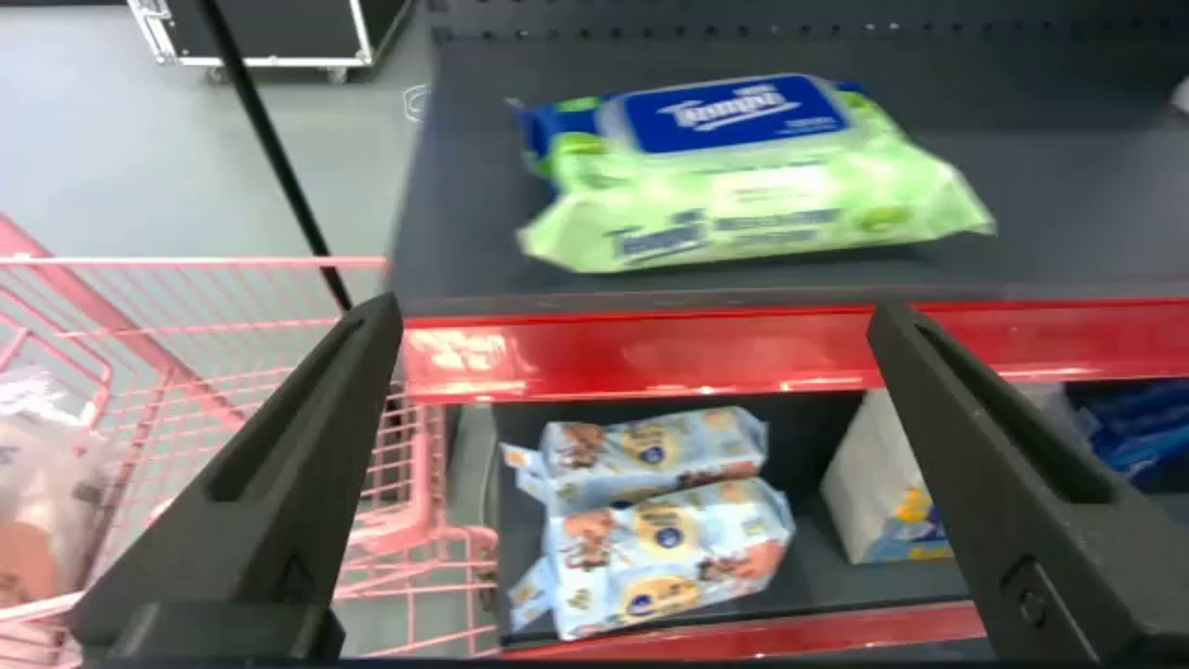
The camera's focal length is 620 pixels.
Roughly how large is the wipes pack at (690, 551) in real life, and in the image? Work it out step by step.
Real span ≈ 26.9 cm
Edge pixels: (513, 588), (793, 530)
Span in the image = √((793 − 513)² + (588 − 530)²) = 286 px
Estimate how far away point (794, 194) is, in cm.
25.1
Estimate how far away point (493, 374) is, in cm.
26.4
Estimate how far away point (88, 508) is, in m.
0.558
